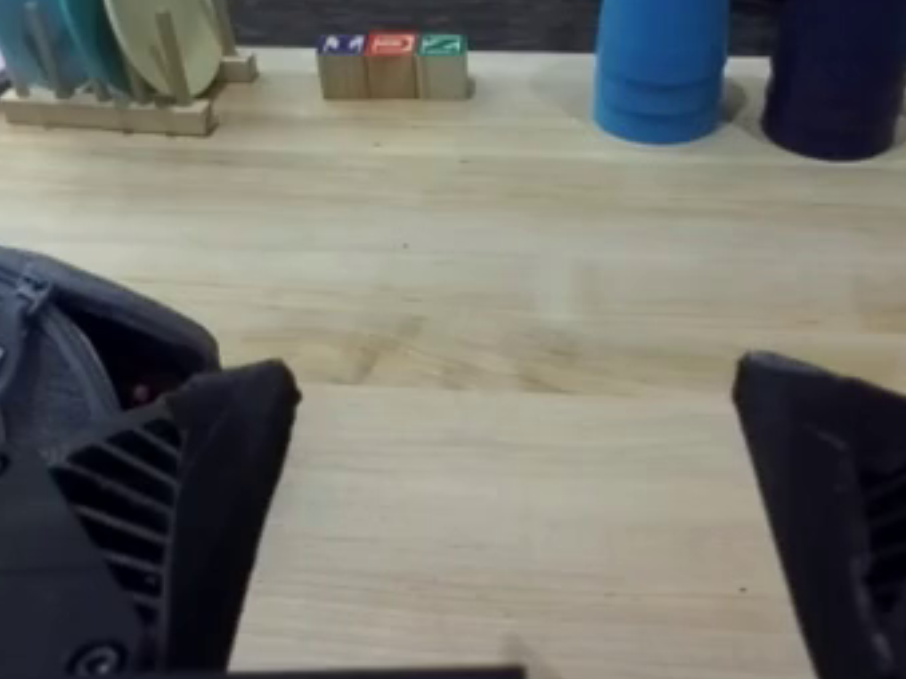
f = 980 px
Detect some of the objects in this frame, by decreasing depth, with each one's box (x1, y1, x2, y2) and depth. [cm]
wooden letter block: [318, 35, 369, 102], 57.8 cm
wooden letter block: [366, 32, 417, 99], 57.8 cm
wooden letter block: [417, 35, 470, 99], 57.6 cm

